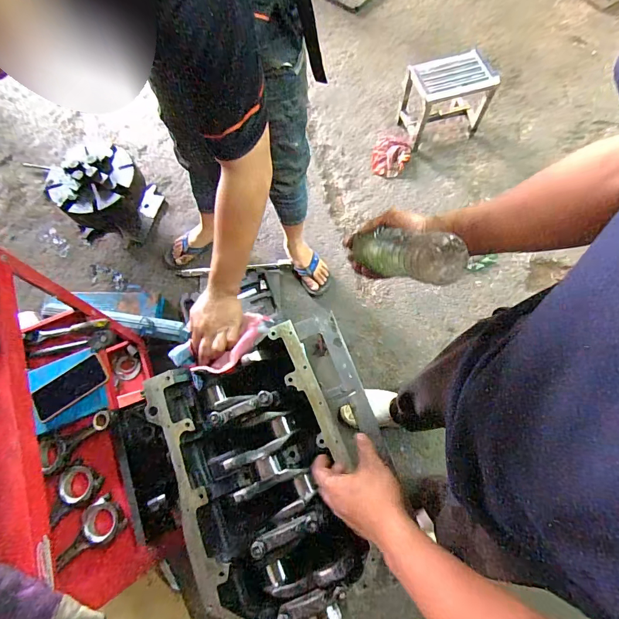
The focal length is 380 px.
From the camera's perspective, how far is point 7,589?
0.478 meters

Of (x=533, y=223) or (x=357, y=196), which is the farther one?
(x=357, y=196)

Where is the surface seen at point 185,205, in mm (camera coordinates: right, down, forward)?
(-504, -423, 1529)

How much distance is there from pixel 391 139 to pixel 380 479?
61.23 inches

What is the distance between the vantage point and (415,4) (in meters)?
1.912

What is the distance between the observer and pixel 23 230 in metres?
1.490

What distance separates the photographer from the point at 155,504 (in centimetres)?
82.7

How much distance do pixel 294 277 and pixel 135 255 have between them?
0.637 metres

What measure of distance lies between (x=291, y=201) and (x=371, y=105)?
0.910m

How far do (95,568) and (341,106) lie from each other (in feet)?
6.069

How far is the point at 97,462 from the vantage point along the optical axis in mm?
863

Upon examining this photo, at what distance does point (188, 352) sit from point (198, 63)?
555 millimetres

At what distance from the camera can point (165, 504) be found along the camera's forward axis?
84.8 cm

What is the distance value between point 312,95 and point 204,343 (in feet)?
4.925

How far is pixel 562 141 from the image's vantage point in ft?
5.228

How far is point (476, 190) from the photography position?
60.20 inches

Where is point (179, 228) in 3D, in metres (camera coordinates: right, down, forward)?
(-0.523, -0.323, 1.508)

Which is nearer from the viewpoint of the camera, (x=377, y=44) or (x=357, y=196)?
(x=357, y=196)

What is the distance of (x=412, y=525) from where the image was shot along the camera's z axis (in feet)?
1.214

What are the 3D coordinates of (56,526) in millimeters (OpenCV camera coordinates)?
(-543, 465, 807)

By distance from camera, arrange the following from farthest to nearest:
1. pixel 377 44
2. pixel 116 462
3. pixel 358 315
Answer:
1. pixel 377 44
2. pixel 358 315
3. pixel 116 462

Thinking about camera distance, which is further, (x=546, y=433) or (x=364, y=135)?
(x=364, y=135)

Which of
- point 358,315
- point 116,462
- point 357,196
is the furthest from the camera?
point 357,196
